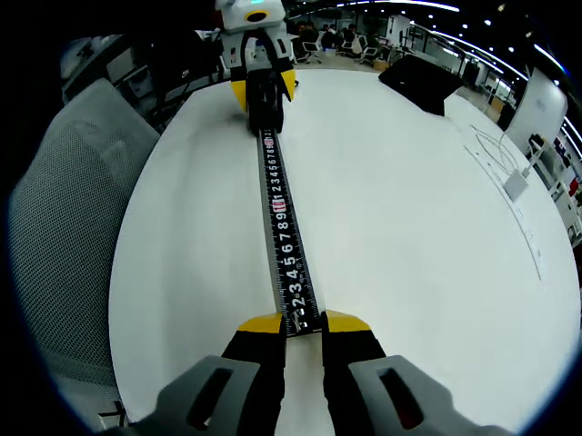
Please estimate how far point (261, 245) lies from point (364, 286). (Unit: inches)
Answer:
Around 3.5 in.
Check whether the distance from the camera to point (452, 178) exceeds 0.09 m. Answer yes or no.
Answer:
yes
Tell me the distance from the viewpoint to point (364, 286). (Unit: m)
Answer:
That's 0.135 m.
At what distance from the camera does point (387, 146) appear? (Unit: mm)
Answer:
228 mm from the camera.
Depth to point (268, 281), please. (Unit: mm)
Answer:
Looks like 139 mm.
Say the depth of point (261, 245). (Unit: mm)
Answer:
155 mm from the camera.
